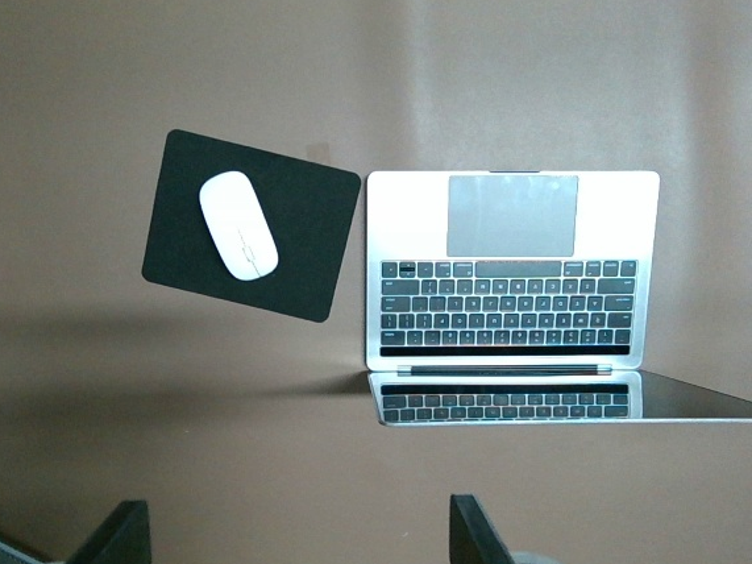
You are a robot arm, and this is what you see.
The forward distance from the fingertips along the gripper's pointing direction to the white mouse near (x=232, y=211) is 0.361 m.
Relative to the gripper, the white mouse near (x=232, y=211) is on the left.
